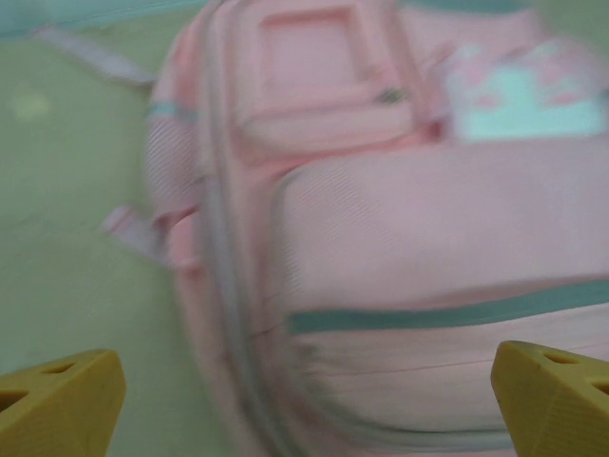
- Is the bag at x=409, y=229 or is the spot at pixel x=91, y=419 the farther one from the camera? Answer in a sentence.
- Of the pair the bag at x=409, y=229 and the spot at pixel x=91, y=419, the one farther out is the bag at x=409, y=229.
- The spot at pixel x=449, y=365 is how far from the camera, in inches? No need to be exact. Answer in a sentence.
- Relative to the camera, the spot at pixel x=449, y=365 sits at a depth of 6 in.
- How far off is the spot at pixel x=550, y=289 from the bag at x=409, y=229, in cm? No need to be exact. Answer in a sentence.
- From the bag at x=409, y=229 to the spot at pixel x=550, y=289 it is 7 cm.
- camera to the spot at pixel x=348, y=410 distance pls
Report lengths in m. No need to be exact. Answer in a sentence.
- The distance between the lens and the spot at pixel x=348, y=410 is 0.16 m.
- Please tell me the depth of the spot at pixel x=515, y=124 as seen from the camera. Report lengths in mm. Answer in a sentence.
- The z-distance from the camera to the spot at pixel x=515, y=124 is 226 mm.
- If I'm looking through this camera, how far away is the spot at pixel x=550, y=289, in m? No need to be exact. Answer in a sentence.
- Seen from the camera, the spot at pixel x=550, y=289 lies at a depth of 0.16 m.
